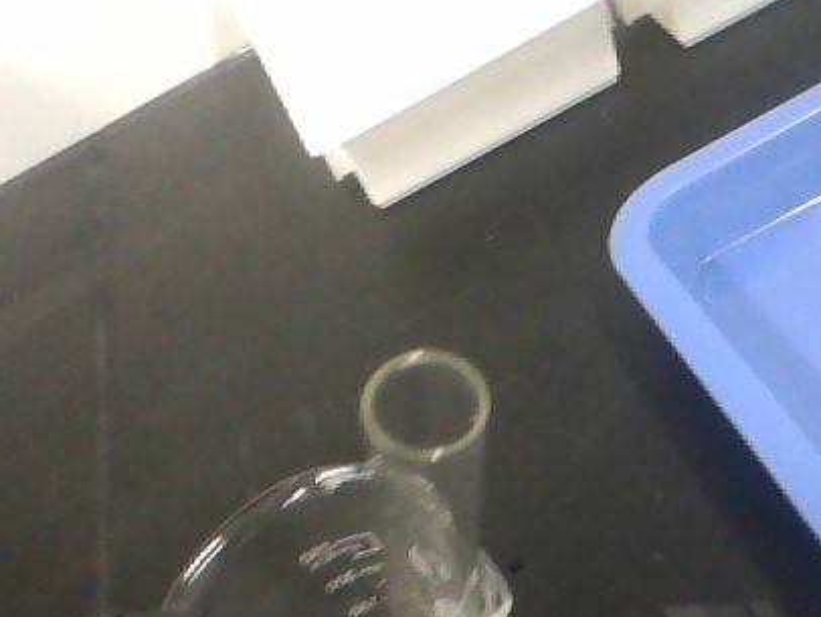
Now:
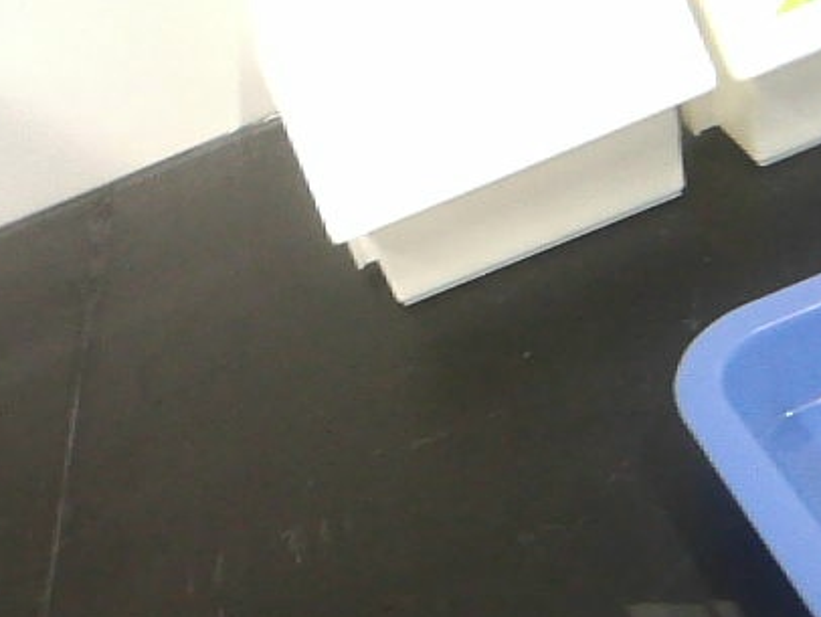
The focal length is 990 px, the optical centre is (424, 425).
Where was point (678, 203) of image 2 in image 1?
[616, 88]
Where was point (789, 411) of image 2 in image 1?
[708, 256]
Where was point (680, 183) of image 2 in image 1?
[615, 70]
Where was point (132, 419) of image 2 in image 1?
[152, 337]
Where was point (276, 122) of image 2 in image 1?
[250, 53]
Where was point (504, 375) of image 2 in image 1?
[473, 258]
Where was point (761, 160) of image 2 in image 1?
[686, 42]
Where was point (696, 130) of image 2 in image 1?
[628, 20]
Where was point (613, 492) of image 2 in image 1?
[570, 342]
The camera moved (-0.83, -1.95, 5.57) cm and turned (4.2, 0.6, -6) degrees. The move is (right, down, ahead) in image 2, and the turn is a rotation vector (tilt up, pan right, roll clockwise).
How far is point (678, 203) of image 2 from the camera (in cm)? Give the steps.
Same point in image 1: (616, 88)
Lens distortion: small
Without the rotation = (616, 88) rotated by (-4.2, -0.6, 6) degrees = (631, 188)
Disparity in x = 631 − 678 = -47 px
Pixels from centre = 631 − 424 = 207 px
Depth = (focal length × move right − pixels from centre × move ahead) ÷ disparity = (990 × (-0.83) − 207 × 5.57) ÷ (-47) = (-821.7 − 1152.99) ÷ (-47) = -1974.69 ÷ (-47) = 42.0 cm
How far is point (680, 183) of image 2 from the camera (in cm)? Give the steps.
Same point in image 1: (615, 70)
Lens distortion: small
Without the rotation = (615, 70) rotated by (-4.2, -0.6, 6) degrees = (632, 171)
Disparity in x = 632 − 680 = -48 px
Pixels from centre = 632 − 424 = 208 px
Depth = (focal length × move right − pixels from centre × move ahead) ÷ disparity = (990 × (-0.83) − 208 × 5.57) ÷ (-48) = (-821.7 − 1158.56) ÷ (-48) = -1980.26 ÷ (-48) = 41.3 cm
